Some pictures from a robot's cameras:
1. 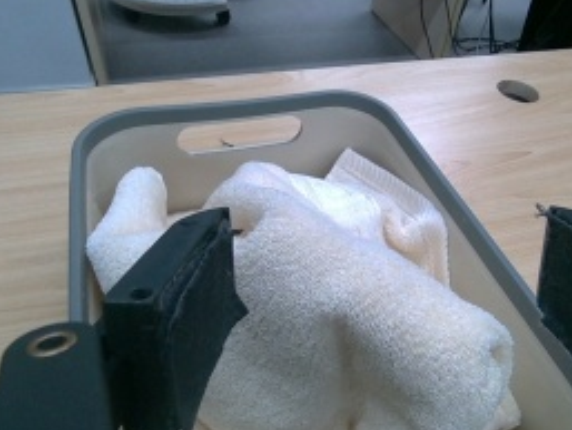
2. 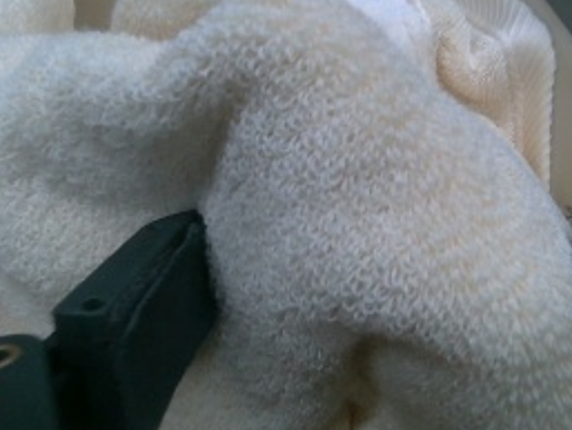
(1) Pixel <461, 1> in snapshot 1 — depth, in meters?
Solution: 1.584 metres
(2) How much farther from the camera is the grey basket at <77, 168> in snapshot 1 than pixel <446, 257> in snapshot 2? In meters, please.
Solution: 0.189 metres
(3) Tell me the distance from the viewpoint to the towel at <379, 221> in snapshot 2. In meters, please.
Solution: 0.073 metres
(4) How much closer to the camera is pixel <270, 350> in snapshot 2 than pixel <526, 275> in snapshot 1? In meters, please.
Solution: 0.252 metres
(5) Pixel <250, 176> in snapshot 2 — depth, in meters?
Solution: 0.081 metres
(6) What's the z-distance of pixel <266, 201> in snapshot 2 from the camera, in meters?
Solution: 0.080 metres
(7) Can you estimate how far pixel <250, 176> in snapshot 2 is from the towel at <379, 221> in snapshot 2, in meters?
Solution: 0.023 metres
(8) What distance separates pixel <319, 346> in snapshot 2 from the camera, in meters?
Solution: 0.081 metres
